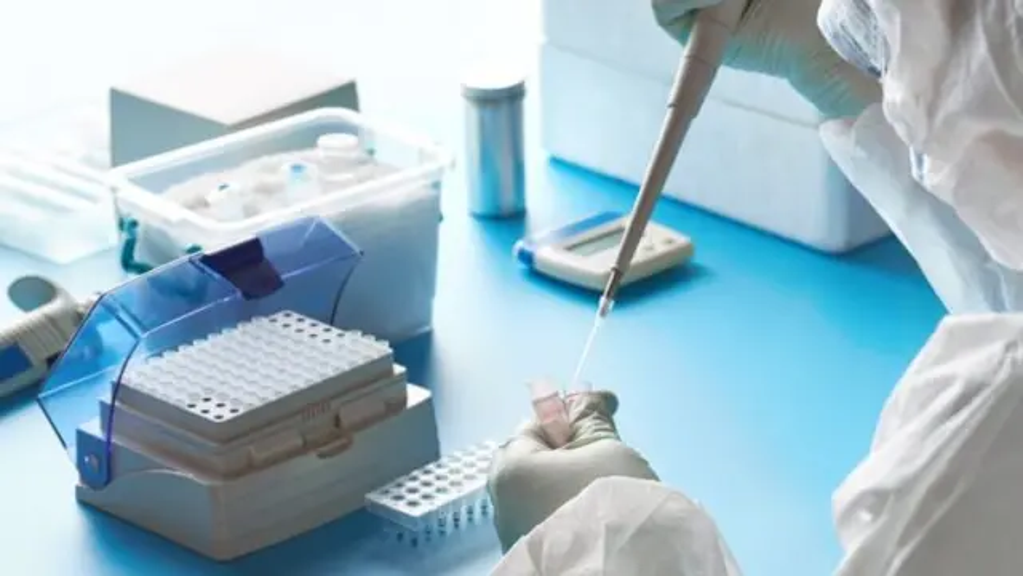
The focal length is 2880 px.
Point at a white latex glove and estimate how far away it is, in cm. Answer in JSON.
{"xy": [558, 469], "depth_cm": 141.3}
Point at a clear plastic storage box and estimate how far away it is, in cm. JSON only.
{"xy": [350, 208], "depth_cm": 170.6}
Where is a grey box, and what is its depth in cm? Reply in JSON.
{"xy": [216, 100], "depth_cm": 189.2}
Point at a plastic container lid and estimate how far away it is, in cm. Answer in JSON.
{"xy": [189, 317], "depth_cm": 161.8}
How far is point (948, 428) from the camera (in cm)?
121.1
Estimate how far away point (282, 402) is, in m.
1.550
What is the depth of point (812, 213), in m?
1.800
